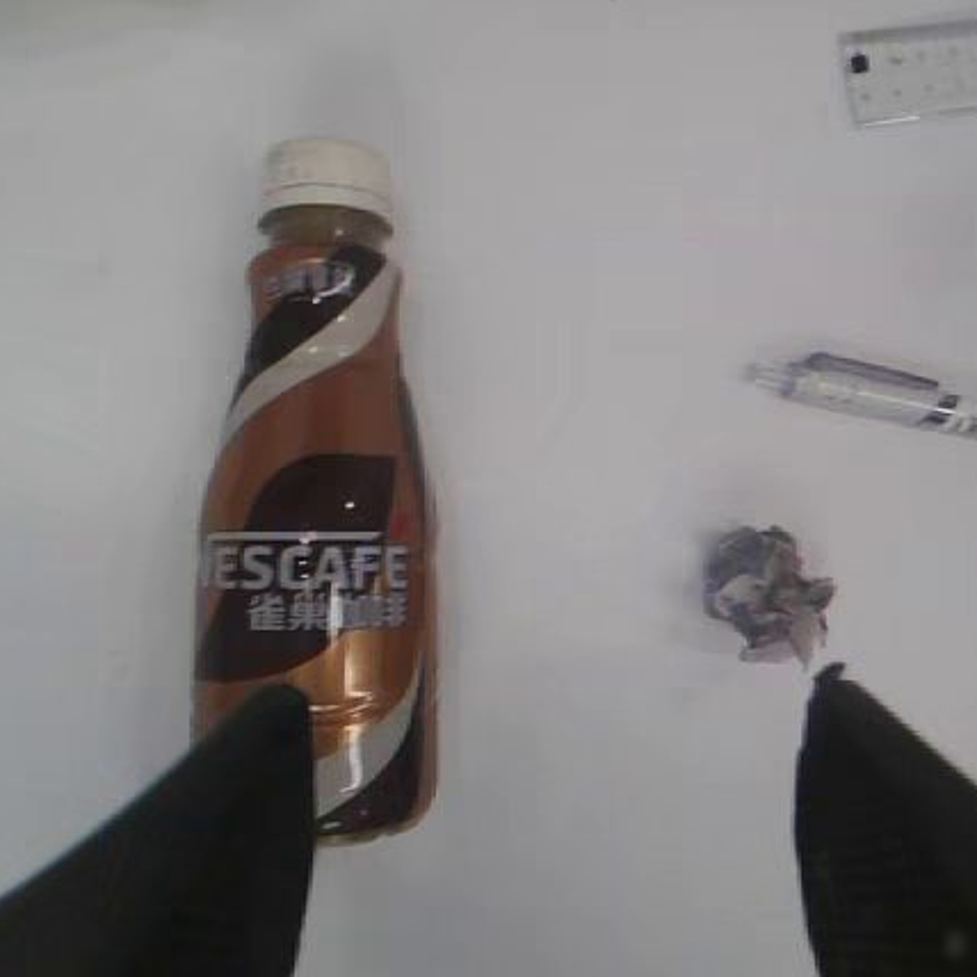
the crumpled paper near <765, 594> forward distance from tips along the gripper's pointing direction: 172 mm.
fingertip-to-crumpled paper near <765, 594> lateral offset: 59 mm to the right.
gripper advance to level with the coffee bottle near <320, 599>: 120 mm.
